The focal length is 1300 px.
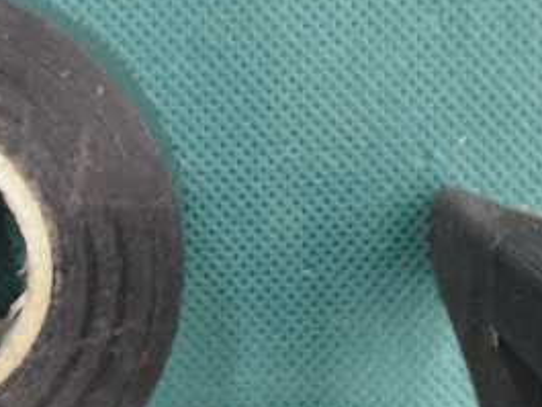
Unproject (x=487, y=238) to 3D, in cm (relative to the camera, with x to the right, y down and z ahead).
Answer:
(2.4, 0.4, 14.4)

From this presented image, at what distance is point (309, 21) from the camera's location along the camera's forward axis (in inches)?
6.46

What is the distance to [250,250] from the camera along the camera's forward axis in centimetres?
17.0

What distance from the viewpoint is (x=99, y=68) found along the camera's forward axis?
144 millimetres

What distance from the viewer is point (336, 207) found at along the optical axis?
0.555 ft

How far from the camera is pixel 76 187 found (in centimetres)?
14.6

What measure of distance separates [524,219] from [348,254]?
3.0cm

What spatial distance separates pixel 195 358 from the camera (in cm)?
17.2

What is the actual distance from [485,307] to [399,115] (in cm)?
3.1

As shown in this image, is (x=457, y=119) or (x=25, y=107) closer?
(x=25, y=107)

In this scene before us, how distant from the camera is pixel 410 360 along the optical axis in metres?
0.174

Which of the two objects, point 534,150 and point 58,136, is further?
point 534,150

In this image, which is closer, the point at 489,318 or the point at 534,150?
the point at 489,318

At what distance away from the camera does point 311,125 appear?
16.7 centimetres

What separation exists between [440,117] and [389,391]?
37mm

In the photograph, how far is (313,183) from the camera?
16.8cm

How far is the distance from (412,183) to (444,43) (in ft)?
0.060

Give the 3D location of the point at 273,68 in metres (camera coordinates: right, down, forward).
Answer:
(0.000, -0.017, 0.165)

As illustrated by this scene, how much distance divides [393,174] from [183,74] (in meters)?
0.030

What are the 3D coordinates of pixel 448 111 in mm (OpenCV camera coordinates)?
(23, -12, 167)

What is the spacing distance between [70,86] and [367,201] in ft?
0.147
